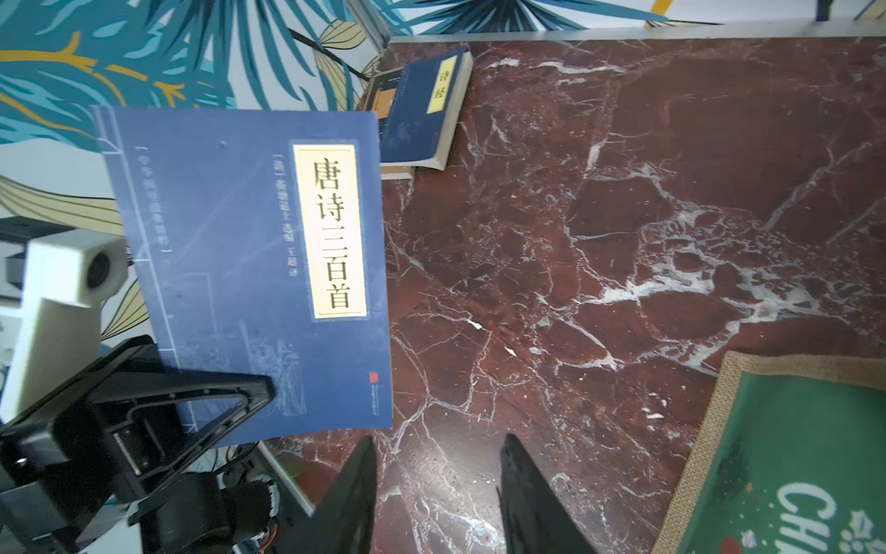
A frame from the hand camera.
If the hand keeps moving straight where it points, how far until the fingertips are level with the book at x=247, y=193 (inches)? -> 3.9 inches.
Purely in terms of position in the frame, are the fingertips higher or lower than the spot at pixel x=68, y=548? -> Higher.
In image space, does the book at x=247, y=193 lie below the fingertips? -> No.
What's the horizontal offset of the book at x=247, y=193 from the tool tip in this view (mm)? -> Left by 99 millimetres.
